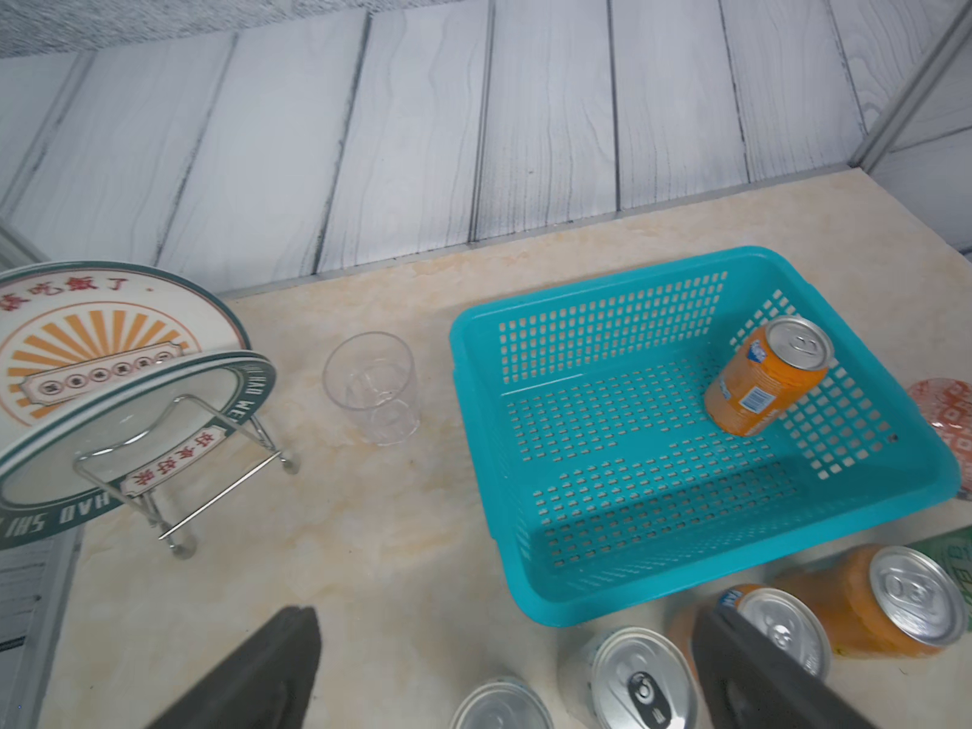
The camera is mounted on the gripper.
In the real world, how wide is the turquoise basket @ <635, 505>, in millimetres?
Close to 347 mm.
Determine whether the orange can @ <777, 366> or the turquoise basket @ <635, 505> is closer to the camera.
That would be the orange can.
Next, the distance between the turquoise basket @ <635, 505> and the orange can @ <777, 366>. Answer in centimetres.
Estimated: 16.6 cm.
